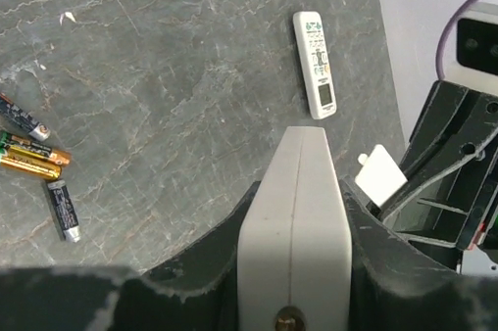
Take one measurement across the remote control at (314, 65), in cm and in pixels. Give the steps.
True span: about 13.2 cm
Endpoints: (304, 10), (325, 117)
Apparent span = sqrt((325 - 304)^2 + (117 - 10)^2) = 109 px
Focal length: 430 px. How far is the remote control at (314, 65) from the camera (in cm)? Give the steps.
Depth = focal length * true span / apparent span = 430 * 13.2 / 109 = 52.1 cm
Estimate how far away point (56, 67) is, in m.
0.280
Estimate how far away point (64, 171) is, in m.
0.280
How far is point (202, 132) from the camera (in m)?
0.385
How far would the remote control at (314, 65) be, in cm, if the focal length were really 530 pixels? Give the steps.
Depth = focal length * true span / apparent span = 530 * 13.2 / 109 = 64.2 cm
